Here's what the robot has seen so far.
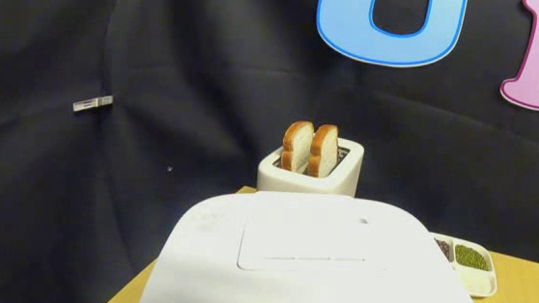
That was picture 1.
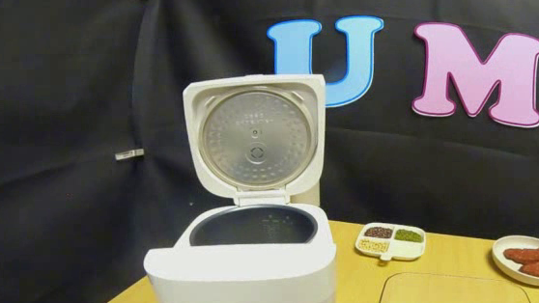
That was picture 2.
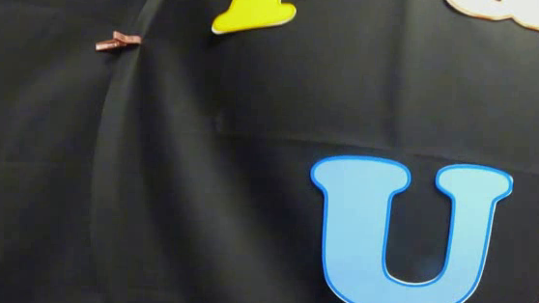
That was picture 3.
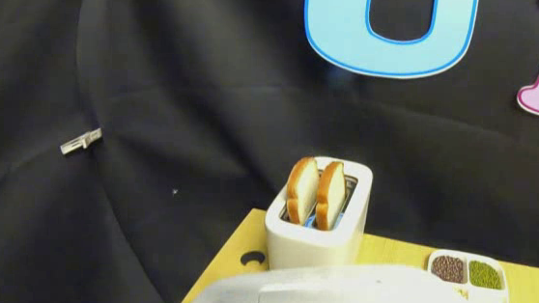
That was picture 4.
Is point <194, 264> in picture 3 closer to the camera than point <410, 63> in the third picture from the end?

yes

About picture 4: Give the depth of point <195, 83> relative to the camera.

61.1 cm

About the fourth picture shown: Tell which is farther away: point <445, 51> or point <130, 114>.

point <130, 114>

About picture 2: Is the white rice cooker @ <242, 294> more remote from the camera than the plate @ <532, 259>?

no

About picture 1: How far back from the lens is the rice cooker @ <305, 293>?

18.6 cm

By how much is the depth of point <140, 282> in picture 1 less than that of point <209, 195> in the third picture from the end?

62.1 cm

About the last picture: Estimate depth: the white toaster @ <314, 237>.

38.7 cm

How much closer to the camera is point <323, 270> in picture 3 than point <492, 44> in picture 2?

11.8 cm

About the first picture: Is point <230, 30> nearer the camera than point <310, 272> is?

no

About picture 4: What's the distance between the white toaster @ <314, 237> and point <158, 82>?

48.8 cm

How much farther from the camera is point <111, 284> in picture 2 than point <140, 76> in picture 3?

22.6 cm

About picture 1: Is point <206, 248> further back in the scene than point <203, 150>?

no

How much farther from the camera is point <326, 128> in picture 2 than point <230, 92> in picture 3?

24.3 cm

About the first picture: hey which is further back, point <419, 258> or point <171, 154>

point <171, 154>

